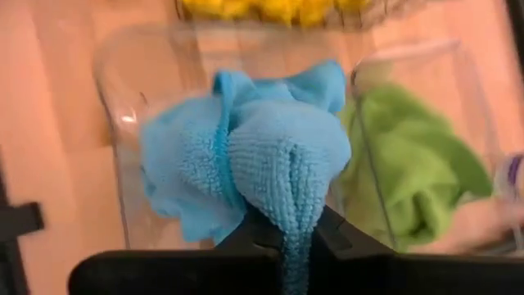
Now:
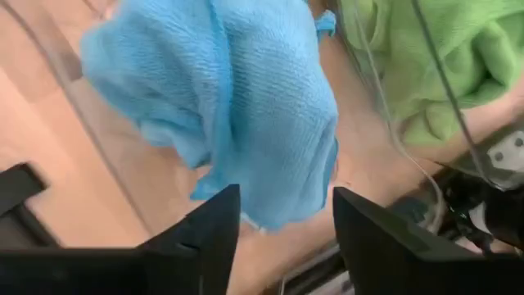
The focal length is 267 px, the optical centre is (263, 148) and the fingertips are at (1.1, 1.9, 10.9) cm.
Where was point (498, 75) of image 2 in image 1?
[430, 227]
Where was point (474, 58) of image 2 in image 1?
[415, 210]
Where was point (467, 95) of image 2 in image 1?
[410, 235]
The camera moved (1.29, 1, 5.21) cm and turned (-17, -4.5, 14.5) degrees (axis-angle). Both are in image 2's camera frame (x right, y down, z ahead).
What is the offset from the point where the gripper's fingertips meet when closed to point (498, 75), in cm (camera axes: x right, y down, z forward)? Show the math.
Same point in image 1: (430, 227)
Lens distortion: small
Corrected for the turn = (430, 227) rotated by (17, 4.5, -14.5) degrees = (462, 100)
Disparity in x = 462 - 498 = -36 px
Pixels from centre = 462 - 263 = 199 px
Depth = (focal length * move right - pixels from centre * move ahead) / disparity = (267 * 1.29 - 199 * 5.21) / (-36) = (344.43 - 1036.79) / (-36) = -692.36 / (-36) = 19.2 cm
Right of the camera ≈ 17.1 cm
Down from the camera ≈ -5.3 cm
Offset = (right, down, depth) - fingertips = (17.1, -5.3, 19.2) - (1.1, 1.9, 10.9) = (16.0, -7.2, 8.3) cm
Is that point where the fingertips would close? no
